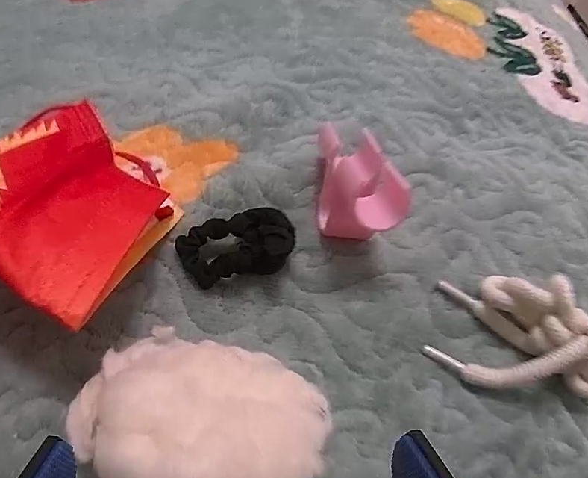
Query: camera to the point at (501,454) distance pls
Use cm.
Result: It's 15.7 cm away.
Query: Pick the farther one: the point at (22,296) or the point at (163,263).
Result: It's the point at (163,263).
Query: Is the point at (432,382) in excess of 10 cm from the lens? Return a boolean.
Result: True
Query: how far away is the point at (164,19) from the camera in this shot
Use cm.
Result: It's 32.0 cm away.
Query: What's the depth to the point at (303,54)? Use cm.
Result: Estimated at 30.1 cm.
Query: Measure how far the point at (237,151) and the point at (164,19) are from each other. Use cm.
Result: Straight line: 17.0 cm.
